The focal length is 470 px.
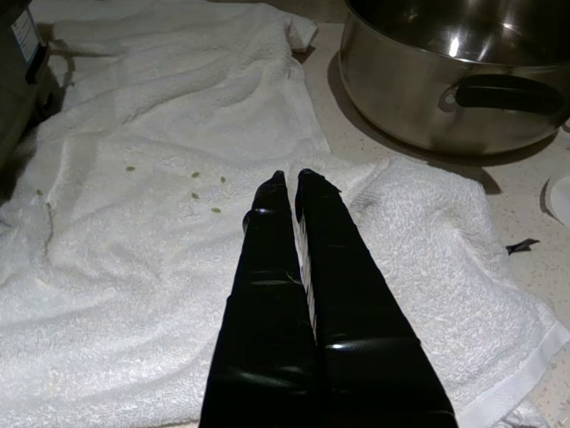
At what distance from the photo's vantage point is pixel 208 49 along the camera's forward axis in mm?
543

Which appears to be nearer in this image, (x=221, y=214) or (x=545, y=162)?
(x=221, y=214)

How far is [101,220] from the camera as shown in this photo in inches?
14.87

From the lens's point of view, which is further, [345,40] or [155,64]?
[155,64]

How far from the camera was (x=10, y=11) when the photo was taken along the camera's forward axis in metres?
0.35

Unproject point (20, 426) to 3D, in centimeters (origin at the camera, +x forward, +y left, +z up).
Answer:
(27.1, 15.6, -12.6)

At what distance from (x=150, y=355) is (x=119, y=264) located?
0.08 metres

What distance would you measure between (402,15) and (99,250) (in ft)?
1.35

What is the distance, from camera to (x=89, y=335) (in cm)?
31.2

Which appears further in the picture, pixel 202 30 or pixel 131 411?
pixel 202 30

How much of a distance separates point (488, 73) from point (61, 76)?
428 millimetres

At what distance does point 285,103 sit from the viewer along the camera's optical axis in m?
0.50

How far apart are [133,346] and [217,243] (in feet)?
0.33

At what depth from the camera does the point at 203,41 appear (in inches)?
21.61

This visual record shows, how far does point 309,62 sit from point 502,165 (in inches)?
9.56

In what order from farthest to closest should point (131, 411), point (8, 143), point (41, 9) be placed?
point (41, 9) > point (8, 143) > point (131, 411)

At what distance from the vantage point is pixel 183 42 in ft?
1.78

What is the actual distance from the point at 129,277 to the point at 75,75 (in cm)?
28.2

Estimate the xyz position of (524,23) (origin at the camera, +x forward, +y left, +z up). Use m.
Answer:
(0.513, -0.256, 0.204)

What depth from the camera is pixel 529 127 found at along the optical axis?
406 mm

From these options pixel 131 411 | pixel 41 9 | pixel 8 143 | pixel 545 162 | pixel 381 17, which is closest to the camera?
pixel 131 411

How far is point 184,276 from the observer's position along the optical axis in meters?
0.35

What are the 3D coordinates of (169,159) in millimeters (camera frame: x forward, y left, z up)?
(432, 107, 50)
